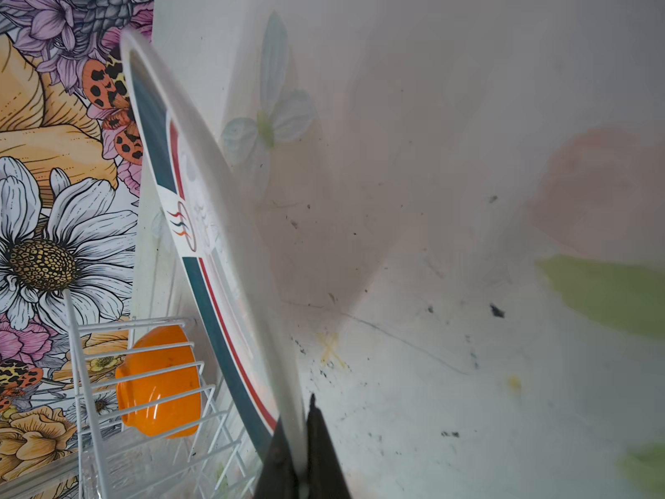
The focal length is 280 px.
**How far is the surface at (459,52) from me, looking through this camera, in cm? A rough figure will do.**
12 cm

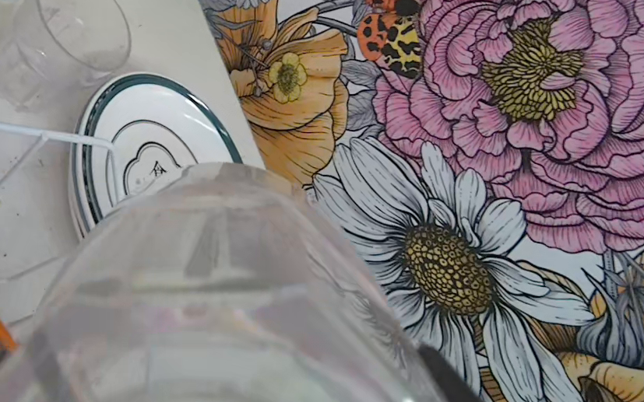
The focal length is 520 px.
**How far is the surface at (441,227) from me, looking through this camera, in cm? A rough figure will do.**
67 cm

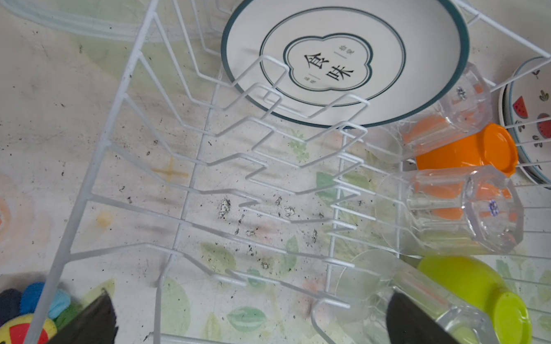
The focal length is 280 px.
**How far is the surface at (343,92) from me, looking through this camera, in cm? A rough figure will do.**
26 cm

